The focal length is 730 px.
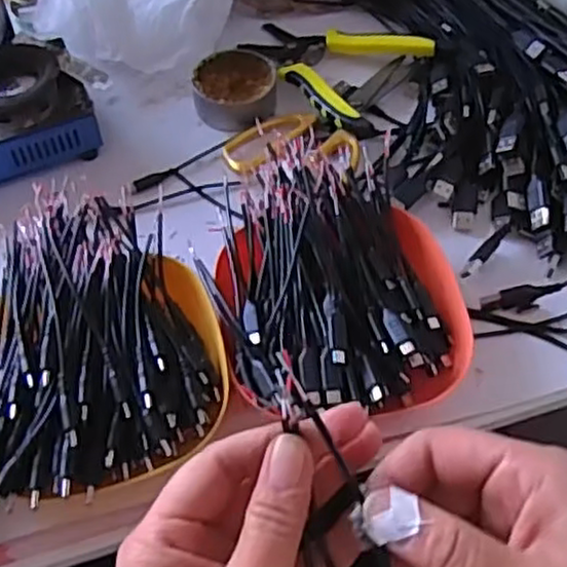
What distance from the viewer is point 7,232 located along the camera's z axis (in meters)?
0.452

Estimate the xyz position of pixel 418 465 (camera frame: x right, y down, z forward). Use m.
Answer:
(0.049, 0.066, 0.274)

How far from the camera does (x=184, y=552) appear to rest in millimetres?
257

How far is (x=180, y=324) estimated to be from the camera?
418 millimetres

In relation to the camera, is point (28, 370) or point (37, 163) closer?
point (28, 370)

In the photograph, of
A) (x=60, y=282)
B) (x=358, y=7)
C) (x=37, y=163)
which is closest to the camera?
(x=60, y=282)

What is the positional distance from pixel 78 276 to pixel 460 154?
268mm

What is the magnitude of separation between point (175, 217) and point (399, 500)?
0.291 metres

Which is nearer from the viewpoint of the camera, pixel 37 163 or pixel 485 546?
pixel 485 546

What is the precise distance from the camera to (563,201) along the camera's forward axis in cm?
46.8

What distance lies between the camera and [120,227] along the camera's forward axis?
441 millimetres

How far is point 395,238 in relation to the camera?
1.466ft

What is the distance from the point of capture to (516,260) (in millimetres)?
475

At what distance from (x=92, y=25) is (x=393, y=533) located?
466 mm

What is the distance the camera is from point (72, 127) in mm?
505

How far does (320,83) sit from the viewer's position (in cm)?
54.3

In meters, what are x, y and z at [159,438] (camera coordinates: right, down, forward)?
(-0.062, 0.077, 0.370)

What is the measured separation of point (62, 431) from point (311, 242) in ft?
0.563

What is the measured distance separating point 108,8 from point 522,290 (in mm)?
377

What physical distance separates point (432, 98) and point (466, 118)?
3.7 centimetres

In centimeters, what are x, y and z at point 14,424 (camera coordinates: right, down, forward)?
(-13.8, 7.3, 37.5)

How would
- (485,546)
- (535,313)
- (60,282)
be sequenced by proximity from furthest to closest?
(535,313) > (60,282) > (485,546)

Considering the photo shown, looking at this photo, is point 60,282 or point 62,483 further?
point 60,282
